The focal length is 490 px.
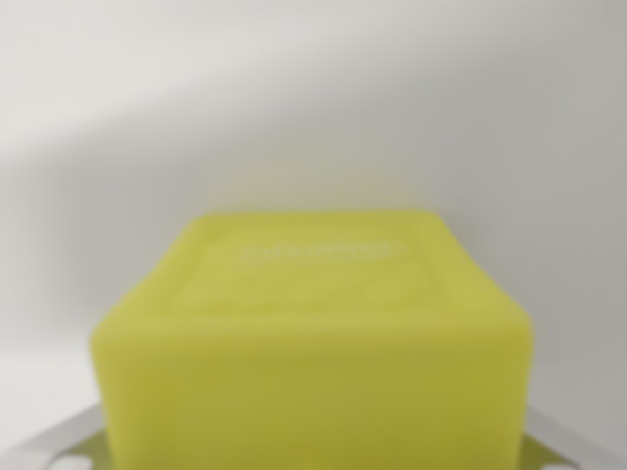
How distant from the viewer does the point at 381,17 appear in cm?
9.4

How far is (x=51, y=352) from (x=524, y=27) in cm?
12.3

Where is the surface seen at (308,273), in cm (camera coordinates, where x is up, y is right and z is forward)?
(-0.6, -0.2, 7.6)

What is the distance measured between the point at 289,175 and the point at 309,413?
55 mm

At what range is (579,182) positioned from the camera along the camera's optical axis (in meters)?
0.105

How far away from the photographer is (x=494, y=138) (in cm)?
10.2

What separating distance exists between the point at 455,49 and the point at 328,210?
40 mm

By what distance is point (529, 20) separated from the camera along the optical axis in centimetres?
9.5

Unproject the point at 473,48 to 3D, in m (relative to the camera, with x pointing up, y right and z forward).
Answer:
(0.036, 0.030, 0.097)

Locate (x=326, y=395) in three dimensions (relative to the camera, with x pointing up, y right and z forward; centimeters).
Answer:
(-1.9, 0.1, 6.0)

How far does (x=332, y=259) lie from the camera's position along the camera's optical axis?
0.082 metres

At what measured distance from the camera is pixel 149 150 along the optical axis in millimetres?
101

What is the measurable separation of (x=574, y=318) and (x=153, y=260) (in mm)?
97

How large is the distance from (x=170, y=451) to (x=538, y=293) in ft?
0.284

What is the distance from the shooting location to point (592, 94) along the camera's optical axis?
0.100 meters

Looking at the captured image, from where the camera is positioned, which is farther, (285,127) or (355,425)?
(285,127)

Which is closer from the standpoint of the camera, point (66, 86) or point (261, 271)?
point (261, 271)

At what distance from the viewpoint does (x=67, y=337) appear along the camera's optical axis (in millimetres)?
114

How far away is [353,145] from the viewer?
0.334 feet

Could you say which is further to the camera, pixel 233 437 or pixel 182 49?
pixel 182 49

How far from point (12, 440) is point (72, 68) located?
92 mm
